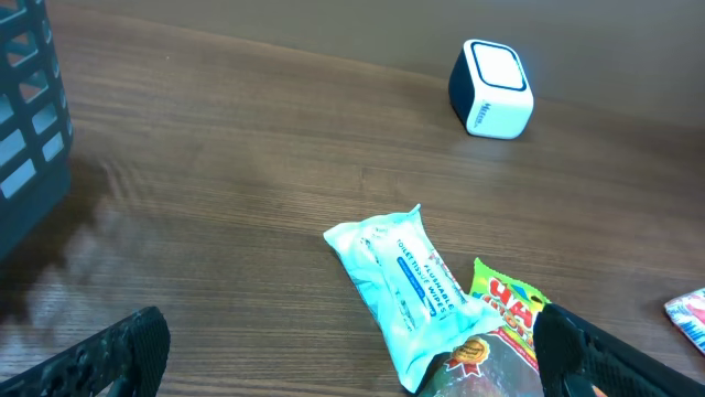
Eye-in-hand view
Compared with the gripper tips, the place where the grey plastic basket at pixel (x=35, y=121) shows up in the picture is higher.
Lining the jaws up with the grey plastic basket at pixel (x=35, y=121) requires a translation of 0.194 m to the left and 0.020 m up.
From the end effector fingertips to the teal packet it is 0.139 m.
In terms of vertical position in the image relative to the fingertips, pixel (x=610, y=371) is further down.
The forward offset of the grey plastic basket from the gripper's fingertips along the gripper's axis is 0.143 m.
